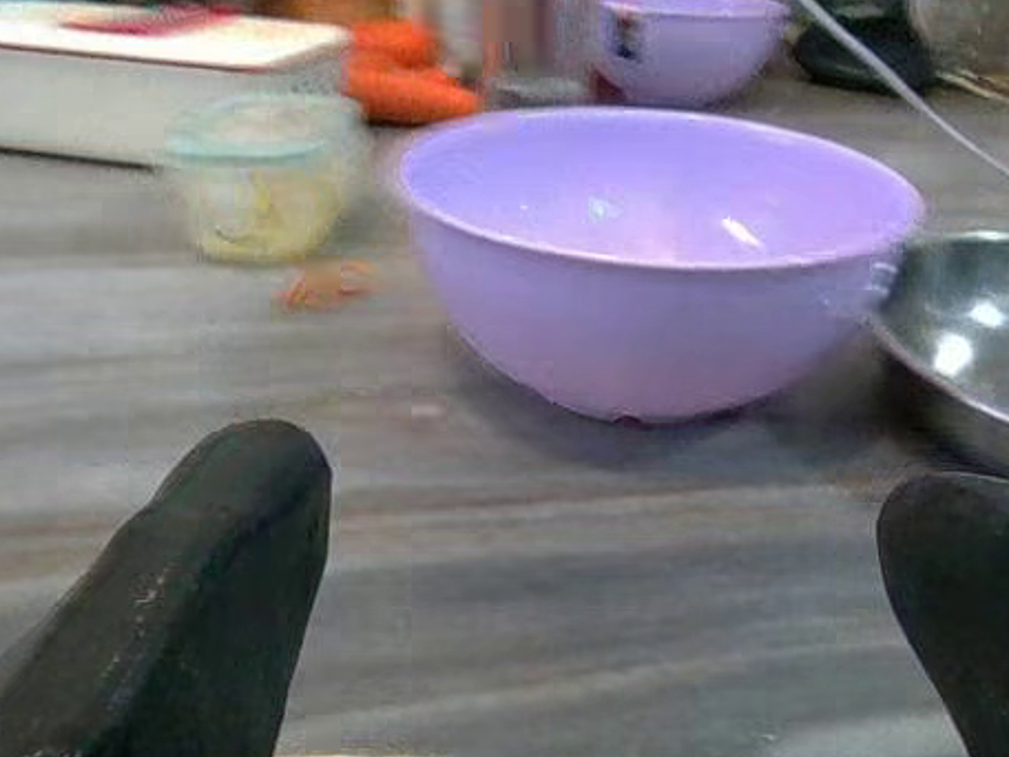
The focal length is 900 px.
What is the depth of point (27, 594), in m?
0.190
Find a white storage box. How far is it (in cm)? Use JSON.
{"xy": [5, 76], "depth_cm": 42.4}
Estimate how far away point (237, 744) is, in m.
0.074
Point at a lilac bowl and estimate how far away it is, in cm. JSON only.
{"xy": [653, 266], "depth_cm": 19.1}
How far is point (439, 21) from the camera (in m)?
0.601
